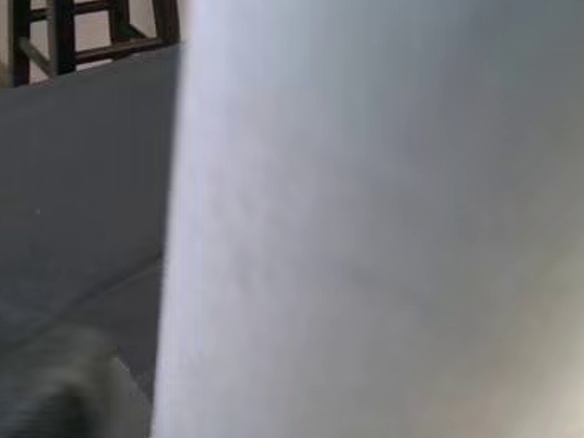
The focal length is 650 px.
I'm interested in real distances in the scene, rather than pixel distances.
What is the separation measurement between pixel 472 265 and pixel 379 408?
0.048ft

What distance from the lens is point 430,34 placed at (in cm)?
4.3

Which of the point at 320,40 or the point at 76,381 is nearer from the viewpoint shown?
the point at 320,40

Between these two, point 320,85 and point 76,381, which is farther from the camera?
point 76,381

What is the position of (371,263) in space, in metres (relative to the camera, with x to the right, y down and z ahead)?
(0.006, 0.003, 0.049)

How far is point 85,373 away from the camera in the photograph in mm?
75

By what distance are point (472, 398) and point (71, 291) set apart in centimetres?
21.3

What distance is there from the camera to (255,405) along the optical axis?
0.180 feet

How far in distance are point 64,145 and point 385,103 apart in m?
0.29

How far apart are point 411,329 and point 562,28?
2.3 cm

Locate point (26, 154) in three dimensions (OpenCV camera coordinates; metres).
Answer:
(-0.128, -0.031, 0.300)

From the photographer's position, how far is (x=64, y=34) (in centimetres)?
87.7

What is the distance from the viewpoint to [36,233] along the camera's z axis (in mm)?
261

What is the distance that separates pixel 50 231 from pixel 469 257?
9.59 inches

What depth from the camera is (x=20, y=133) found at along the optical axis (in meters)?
0.31

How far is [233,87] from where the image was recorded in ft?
0.15

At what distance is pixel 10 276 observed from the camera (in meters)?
0.24

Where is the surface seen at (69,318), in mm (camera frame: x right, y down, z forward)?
(-83, 37, 232)

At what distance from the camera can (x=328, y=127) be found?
46mm

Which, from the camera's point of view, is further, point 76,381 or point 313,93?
point 76,381
